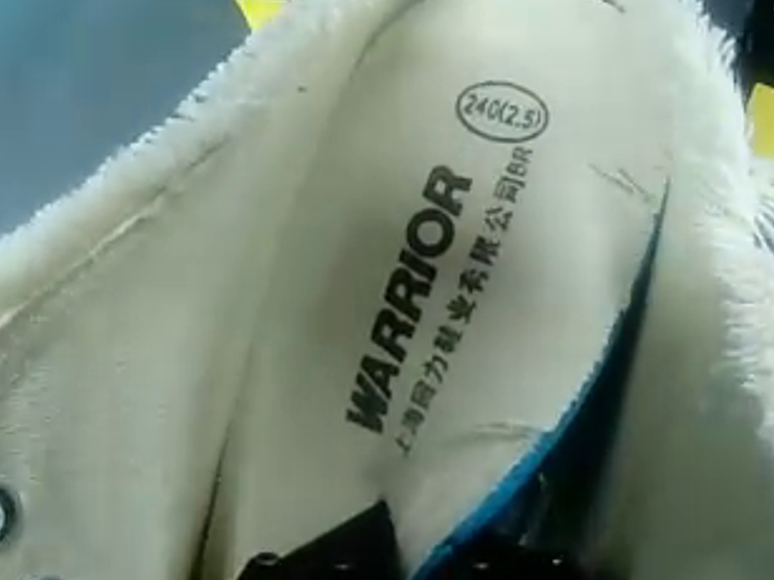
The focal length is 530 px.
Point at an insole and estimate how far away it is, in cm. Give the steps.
Position in the image: (468, 229)
Edges: (279, 245), (596, 367)
Span in the image = √((596 - 279)² + (367 - 245)²) = 340 px
True span ≈ 5.8 cm
Depth = focal length × true span / span in the image = 530 × 5.8 / 340 = 9.0 cm
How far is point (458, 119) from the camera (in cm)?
8.4
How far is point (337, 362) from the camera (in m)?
0.092
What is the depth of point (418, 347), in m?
0.088
